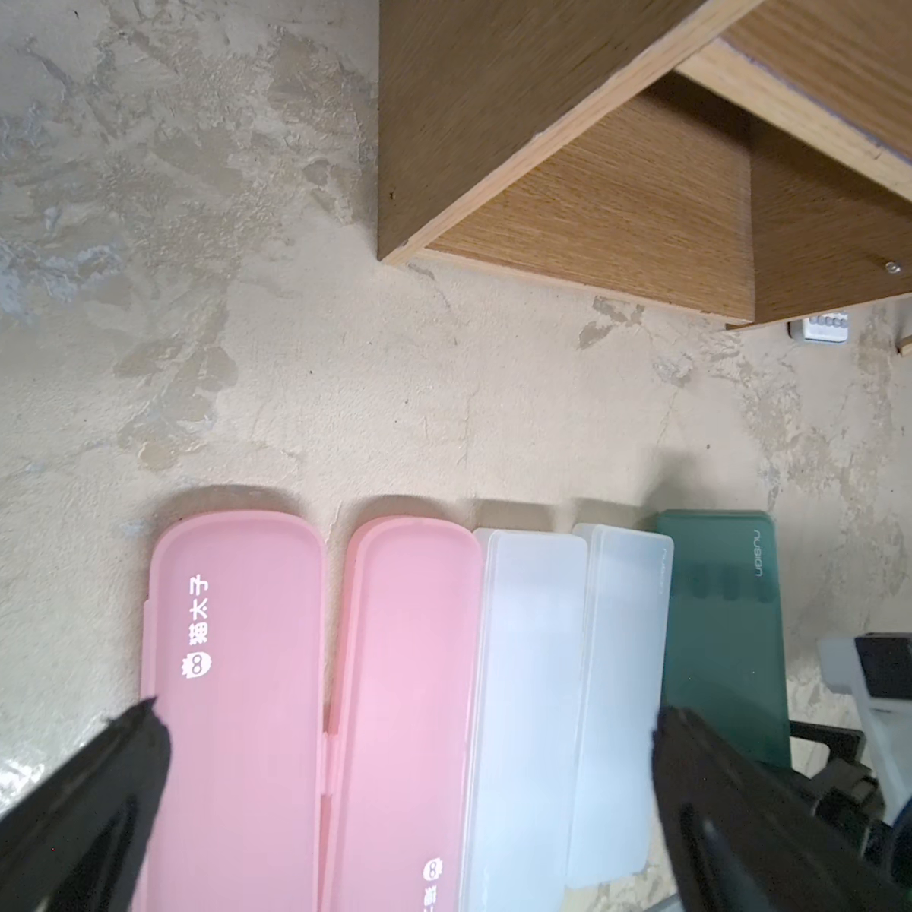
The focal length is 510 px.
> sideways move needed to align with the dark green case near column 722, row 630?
right 20.6 cm
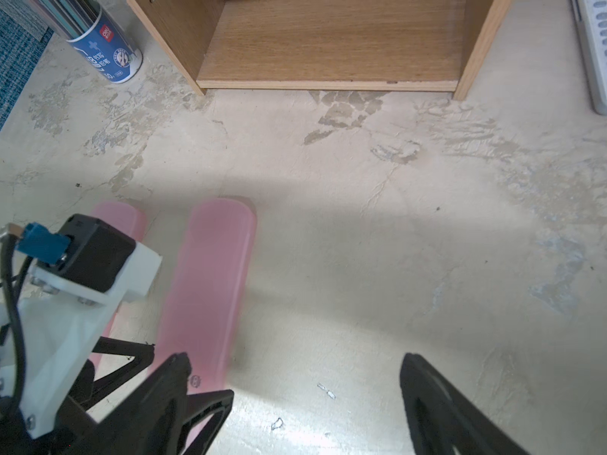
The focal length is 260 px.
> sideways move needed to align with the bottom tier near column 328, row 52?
right 3.6 cm
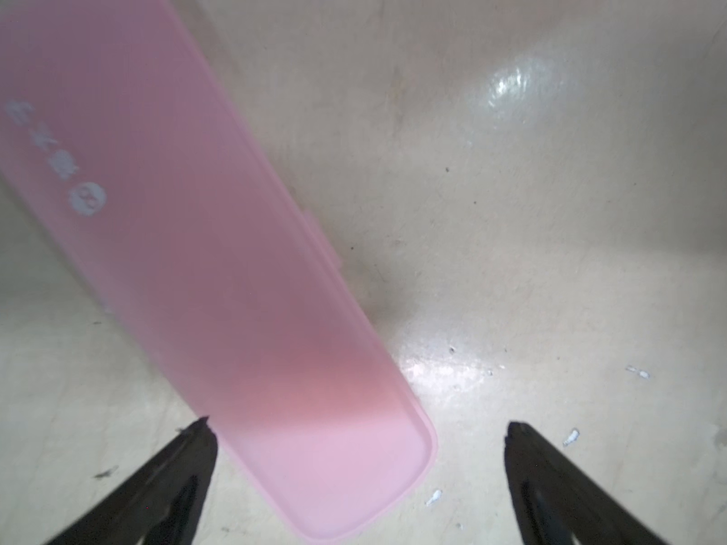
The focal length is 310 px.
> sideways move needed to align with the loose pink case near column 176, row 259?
left 7.4 cm
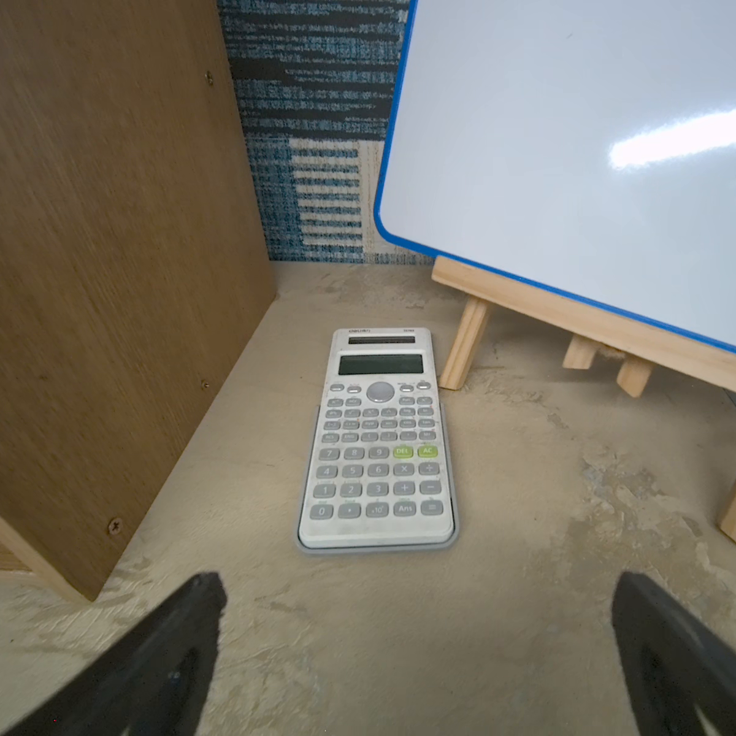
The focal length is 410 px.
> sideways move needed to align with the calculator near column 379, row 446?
left 2.5 cm
